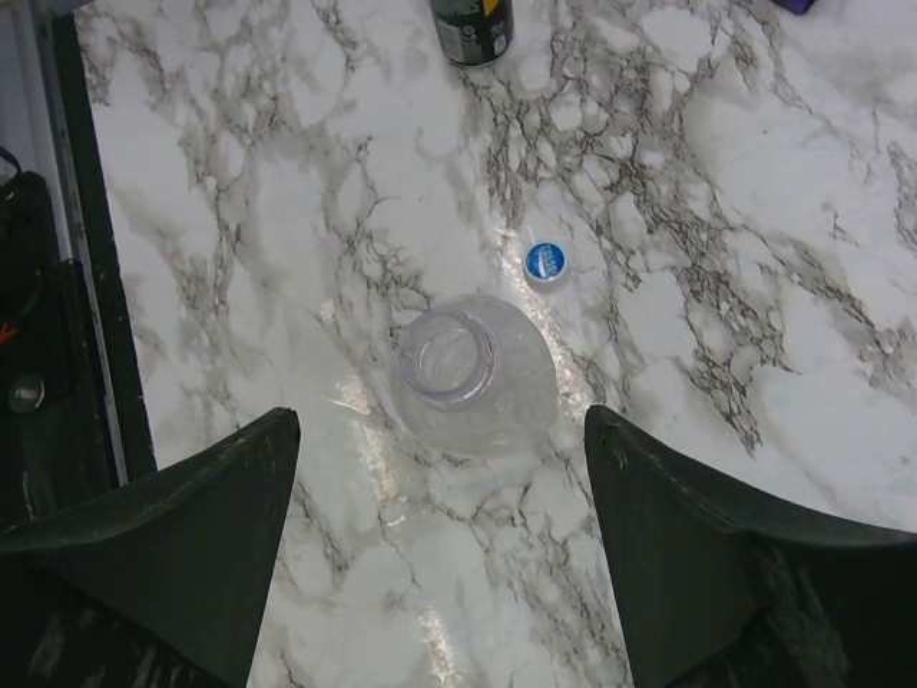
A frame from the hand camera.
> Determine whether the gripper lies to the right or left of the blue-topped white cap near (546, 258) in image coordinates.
left
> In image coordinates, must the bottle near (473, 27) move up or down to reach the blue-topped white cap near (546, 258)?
down
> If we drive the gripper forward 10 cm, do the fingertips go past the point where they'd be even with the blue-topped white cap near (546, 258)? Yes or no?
no
